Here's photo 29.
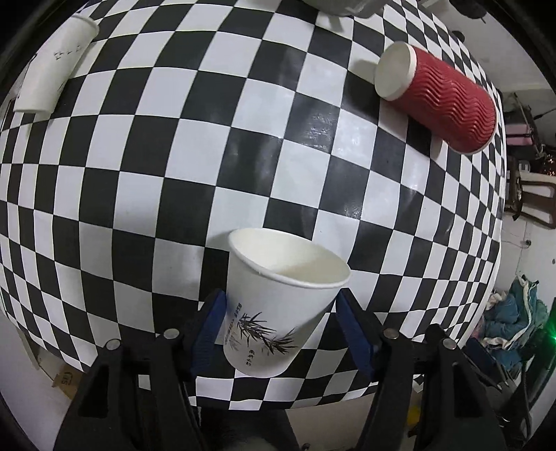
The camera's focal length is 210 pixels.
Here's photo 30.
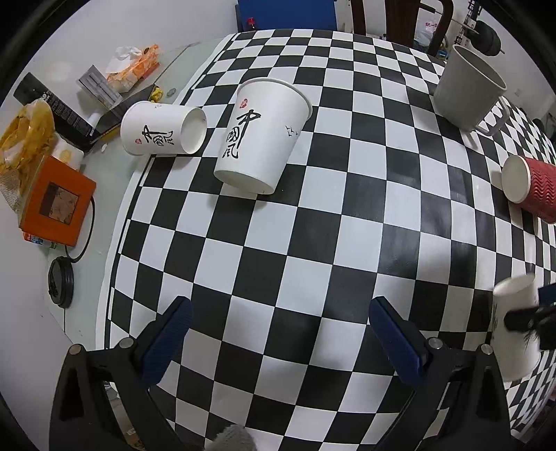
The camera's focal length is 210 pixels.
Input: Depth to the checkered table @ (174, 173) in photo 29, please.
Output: Looks like 120 mm.
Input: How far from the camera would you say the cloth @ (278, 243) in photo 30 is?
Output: Looks like 181 mm.
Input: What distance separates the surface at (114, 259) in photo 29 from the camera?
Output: I'd say 119 mm.
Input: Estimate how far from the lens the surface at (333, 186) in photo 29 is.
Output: 146 mm, roughly.
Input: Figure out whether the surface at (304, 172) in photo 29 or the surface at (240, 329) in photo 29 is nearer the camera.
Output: The surface at (240, 329) in photo 29, by the look of it.
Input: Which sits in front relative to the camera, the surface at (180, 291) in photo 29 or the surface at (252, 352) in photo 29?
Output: Closer: the surface at (252, 352) in photo 29
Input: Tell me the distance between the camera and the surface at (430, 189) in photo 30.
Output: Approximately 171 mm.
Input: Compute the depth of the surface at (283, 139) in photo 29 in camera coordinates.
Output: Estimated at 131 mm.
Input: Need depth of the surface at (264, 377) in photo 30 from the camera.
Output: Looks like 154 mm.
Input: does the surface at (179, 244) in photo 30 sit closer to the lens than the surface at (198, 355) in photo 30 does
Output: No.
